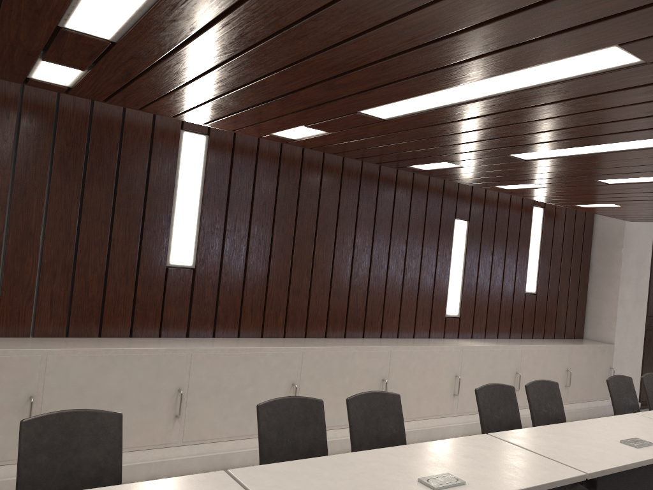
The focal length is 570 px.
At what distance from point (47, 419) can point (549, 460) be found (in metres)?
2.23

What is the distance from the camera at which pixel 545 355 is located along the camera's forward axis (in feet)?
21.0

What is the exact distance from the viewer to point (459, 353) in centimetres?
560

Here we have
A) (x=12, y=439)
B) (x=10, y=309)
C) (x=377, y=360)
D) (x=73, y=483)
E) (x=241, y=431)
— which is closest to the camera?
(x=73, y=483)

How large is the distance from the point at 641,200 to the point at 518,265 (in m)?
1.71

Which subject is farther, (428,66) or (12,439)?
(12,439)

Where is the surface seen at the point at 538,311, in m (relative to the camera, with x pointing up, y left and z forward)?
(-0.81, -2.61, 6.96)

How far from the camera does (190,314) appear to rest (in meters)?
4.47

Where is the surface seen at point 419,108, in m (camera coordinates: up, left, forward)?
(0.73, -0.50, 3.01)

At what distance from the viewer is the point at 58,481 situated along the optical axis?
214cm

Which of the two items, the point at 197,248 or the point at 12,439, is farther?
the point at 197,248

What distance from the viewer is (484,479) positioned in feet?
7.74

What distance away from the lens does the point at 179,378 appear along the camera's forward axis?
13.1 ft

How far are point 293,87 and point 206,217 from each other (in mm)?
1942

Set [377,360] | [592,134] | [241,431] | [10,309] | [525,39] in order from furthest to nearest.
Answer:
[377,360] → [241,431] → [10,309] → [592,134] → [525,39]

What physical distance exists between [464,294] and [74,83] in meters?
4.45

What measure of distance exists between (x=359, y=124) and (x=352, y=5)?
160 centimetres

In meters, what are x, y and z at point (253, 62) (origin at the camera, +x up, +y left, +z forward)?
(0.81, 0.32, 2.51)

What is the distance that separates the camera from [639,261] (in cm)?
748

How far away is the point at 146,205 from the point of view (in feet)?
13.9

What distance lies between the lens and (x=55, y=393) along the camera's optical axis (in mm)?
3548

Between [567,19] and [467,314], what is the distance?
476cm

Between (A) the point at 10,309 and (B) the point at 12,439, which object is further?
(A) the point at 10,309
